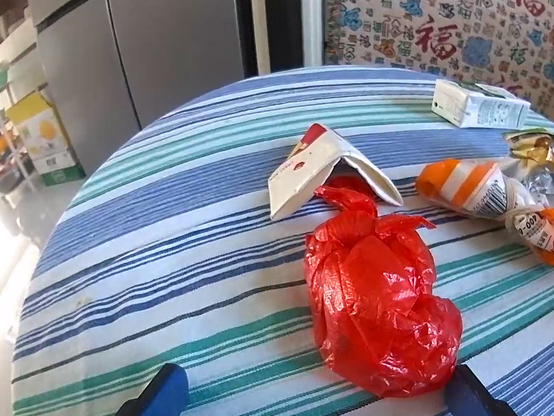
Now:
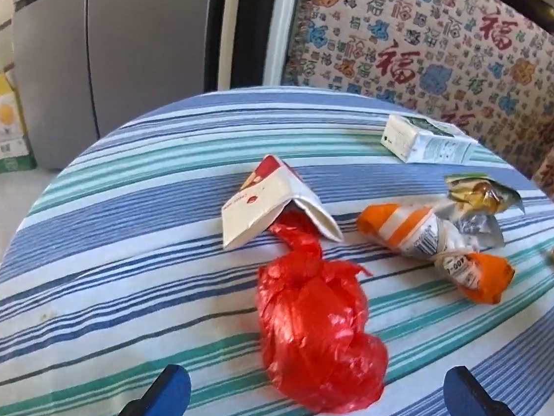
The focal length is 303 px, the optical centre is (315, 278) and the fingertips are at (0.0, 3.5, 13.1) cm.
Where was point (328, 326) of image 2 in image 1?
[383, 287]
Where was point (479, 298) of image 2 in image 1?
out of view
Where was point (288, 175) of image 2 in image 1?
[335, 137]
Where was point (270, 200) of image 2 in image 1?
[317, 162]
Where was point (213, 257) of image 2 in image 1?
[259, 229]
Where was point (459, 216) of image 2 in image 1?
[524, 174]
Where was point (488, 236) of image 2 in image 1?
out of view
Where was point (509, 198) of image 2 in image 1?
out of view
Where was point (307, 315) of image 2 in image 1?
[358, 276]
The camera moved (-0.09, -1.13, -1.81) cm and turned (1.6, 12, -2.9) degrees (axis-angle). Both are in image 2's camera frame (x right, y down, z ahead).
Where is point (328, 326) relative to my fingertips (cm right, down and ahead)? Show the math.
In image 1: (383, 287)
Lens distortion: small
Without the rotation = (383, 287) rotated by (-1.6, -12, 2.9) degrees = (318, 297)
Disparity in y = 297 - 326 = -29 px
Pixels from centre = 297 - 278 = 19 px
Depth = (focal length * move down - pixels from centre * move ahead) / disparity = (303 * (-1.13) - 19 * (-1.81)) / (-29) = (-342.39 - (-34.39)) / (-29) = -308 / (-29) = 10.6 cm
Right of the camera = (x - centre x) * depth / focal length = (328 - 315) * 10.6 / 303 = 0.5 cm
Down from the camera = (y - centre y) * depth / focal length = (326 - 278) * 10.6 / 303 = 1.7 cm
Offset = (right, down, depth) - fingertips = (0.5, 1.7, 10.6) - (0.0, 3.5, 13.1) = (0.5, -1.8, -2.5) cm
Would closing now pinch that exact spot? no
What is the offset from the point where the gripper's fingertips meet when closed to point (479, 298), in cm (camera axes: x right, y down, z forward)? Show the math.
In image 1: out of view, so can't triangulate
Depth by eye ≈ 16.4 cm
Right of the camera ≈ 9.9 cm
Down from the camera ≈ 1.2 cm
Offset = (right, down, depth) - fingertips = (9.9, 1.2, 16.4) - (0.0, 3.5, 13.1) = (9.9, -2.3, 3.3) cm
Would closing now pinch that exact spot? no
